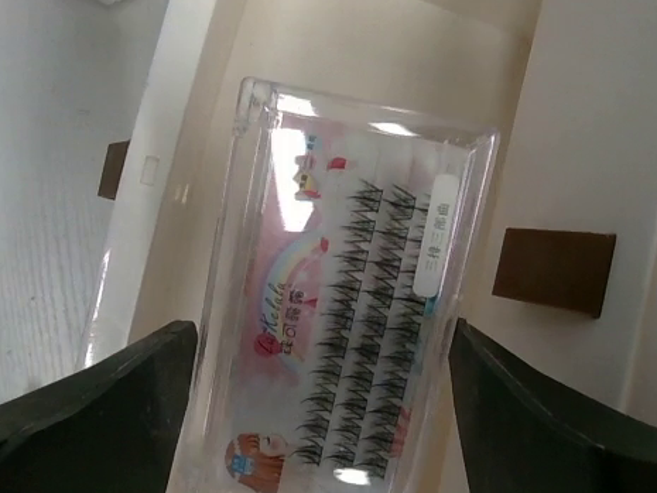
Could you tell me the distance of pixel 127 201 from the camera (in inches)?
6.77

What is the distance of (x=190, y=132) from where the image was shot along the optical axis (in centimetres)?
19.1

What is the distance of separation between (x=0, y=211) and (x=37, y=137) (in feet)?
0.143

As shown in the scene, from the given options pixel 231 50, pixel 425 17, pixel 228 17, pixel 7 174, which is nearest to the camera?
pixel 228 17

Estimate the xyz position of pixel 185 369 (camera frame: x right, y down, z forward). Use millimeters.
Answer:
(-36, 31, 139)

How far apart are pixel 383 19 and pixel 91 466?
22.6 centimetres

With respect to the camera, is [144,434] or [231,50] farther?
[231,50]

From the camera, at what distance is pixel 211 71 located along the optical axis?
0.202 meters

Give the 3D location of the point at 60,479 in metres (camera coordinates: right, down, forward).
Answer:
(-0.039, 0.034, 0.079)

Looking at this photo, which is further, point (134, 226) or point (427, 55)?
point (427, 55)

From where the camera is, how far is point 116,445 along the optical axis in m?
0.098

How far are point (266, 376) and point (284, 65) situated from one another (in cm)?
15.0

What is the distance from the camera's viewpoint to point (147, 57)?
31.2 cm

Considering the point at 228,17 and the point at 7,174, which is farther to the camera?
the point at 7,174

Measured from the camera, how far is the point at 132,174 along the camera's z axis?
172 mm

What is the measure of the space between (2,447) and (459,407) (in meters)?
0.097

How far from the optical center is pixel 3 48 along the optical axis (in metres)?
0.298

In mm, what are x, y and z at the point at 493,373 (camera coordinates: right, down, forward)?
(32, 24, 104)

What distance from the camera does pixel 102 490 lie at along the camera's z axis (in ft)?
0.303

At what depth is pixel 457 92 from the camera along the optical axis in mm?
263

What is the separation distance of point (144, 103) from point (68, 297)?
173 mm

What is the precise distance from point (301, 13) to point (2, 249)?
199 millimetres

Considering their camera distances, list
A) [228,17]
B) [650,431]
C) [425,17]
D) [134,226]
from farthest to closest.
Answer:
[425,17] > [228,17] > [134,226] > [650,431]
